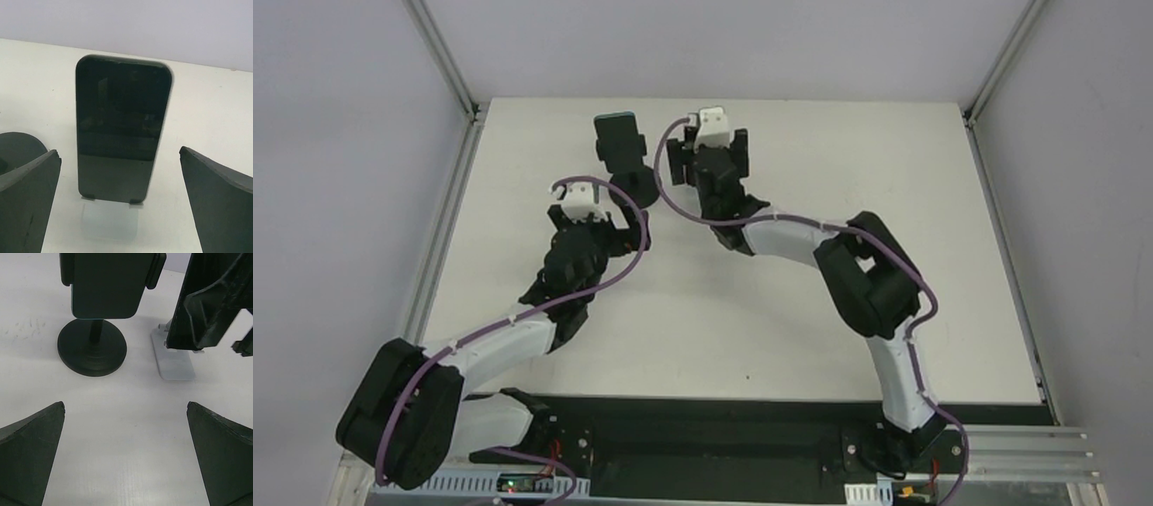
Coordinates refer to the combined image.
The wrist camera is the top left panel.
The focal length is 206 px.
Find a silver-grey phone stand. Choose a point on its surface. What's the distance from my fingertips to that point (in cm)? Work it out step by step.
Where the fingertips would meet: at (120, 153), depth ≈ 14.9 cm
Silver-grey phone stand: at (109, 224), depth ≈ 24.4 cm
Ahead = object depth - fingertip depth = 24.4 - 14.9 = 9.5 cm
Right of the fingertips ≈ -1.4 cm
Down from the fingertips ≈ 9.6 cm
Total distance = sqrt(ahead^2 + right^2 + down^2) = sqrt(9.5^2 + (-1.4)^2 + 9.6^2) = 13.6 cm
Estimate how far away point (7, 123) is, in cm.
30.9
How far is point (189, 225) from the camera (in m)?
0.247
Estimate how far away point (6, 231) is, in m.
0.080
